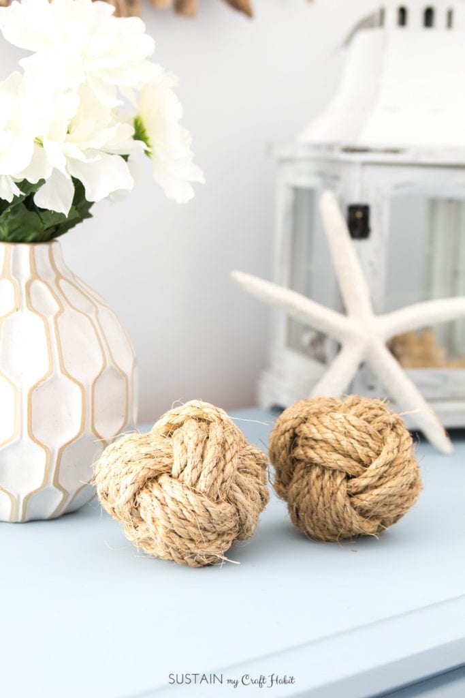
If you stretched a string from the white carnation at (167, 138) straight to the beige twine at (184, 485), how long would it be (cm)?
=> 18.3
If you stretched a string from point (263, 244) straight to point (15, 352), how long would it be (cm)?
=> 35.0
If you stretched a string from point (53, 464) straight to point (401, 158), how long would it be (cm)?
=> 31.0
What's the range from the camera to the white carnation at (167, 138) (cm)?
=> 67.2
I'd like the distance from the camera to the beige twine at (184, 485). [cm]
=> 62.2
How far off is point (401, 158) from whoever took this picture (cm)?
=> 82.2
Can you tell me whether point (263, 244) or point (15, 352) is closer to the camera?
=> point (15, 352)
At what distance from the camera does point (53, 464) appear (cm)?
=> 67.3
